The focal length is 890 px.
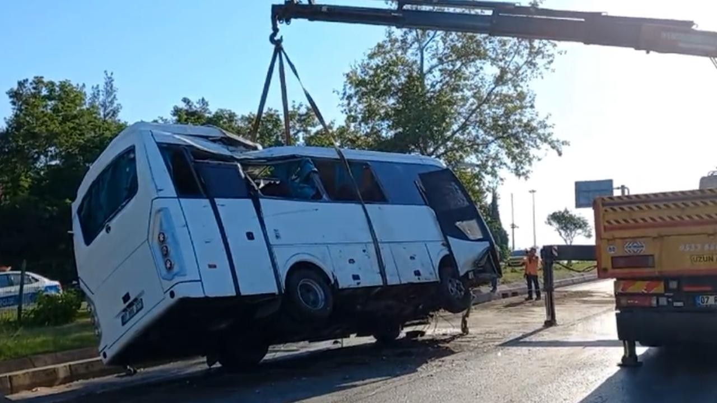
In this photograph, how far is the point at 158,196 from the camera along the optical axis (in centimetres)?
1055

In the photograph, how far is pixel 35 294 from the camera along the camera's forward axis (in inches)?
816

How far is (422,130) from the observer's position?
27.7 metres

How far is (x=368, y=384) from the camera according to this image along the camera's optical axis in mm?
10641

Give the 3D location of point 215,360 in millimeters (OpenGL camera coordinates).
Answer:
(-2059, -2293, -12836)

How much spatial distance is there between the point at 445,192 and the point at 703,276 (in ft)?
17.7

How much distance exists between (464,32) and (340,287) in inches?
238

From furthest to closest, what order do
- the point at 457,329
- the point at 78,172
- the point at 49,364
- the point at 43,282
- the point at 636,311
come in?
the point at 78,172 → the point at 43,282 → the point at 457,329 → the point at 49,364 → the point at 636,311

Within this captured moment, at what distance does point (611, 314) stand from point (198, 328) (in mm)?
10233

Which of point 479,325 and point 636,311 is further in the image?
point 479,325

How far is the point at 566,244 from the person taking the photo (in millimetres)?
17219

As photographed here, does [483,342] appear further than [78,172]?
No

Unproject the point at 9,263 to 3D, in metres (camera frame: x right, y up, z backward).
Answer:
(-14.88, -2.66, -38.00)

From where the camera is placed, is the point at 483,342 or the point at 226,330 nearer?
the point at 226,330

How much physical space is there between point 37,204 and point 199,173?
28.5 meters

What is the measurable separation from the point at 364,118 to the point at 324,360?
1685 centimetres

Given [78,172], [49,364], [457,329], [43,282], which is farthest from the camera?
[78,172]

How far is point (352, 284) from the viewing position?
41.1 ft

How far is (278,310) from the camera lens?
11.5m

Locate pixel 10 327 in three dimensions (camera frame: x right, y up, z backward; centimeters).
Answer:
(-674, -244, -1730)

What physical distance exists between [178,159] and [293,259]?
6.54ft

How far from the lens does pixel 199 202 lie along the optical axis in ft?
35.7

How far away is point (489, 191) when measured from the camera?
104ft
